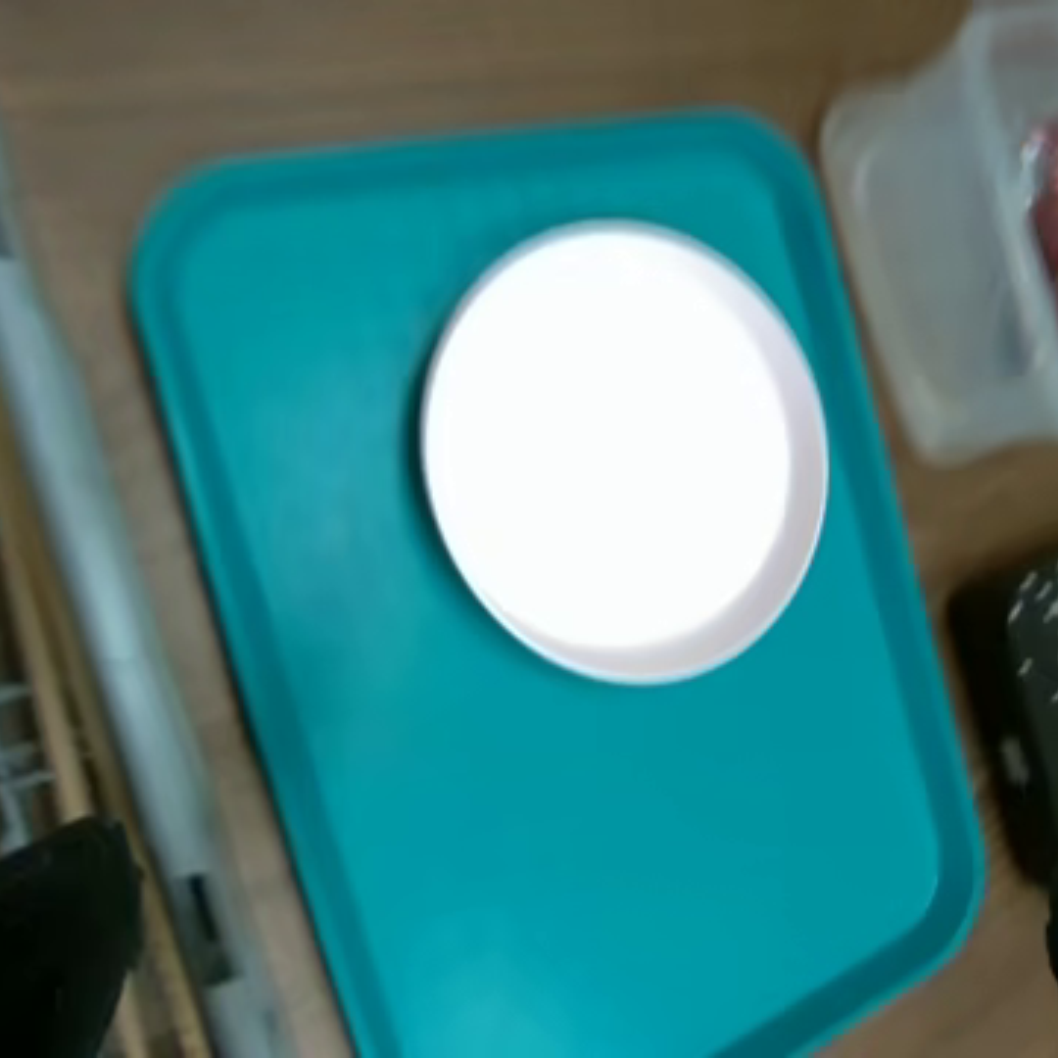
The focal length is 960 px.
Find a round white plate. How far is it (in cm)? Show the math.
Location: (618, 412)
Endpoints: (625, 224), (625, 680)
Size in the image = 680 - 224 = 456 px
Physical size ≈ 18.7 cm
Depth = focal length · physical size / size in the image = 960 · 18.7 / 456 = 39.4 cm
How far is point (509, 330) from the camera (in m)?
0.378
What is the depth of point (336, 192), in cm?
36.3
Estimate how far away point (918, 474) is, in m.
0.489
